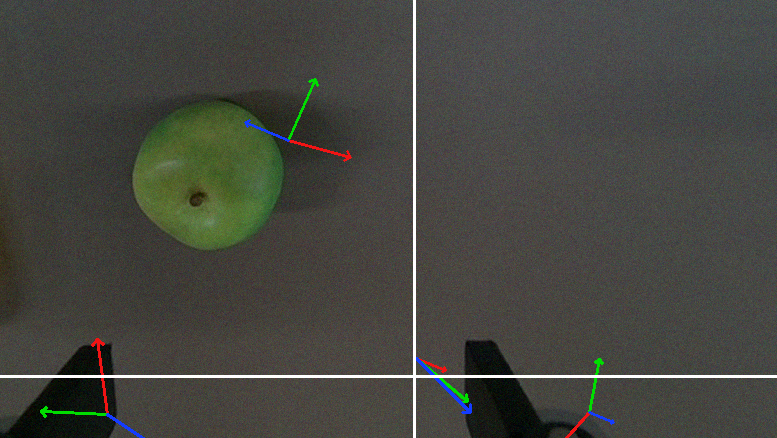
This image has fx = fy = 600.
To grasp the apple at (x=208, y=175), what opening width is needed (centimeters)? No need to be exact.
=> 8
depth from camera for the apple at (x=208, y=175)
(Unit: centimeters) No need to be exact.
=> 30
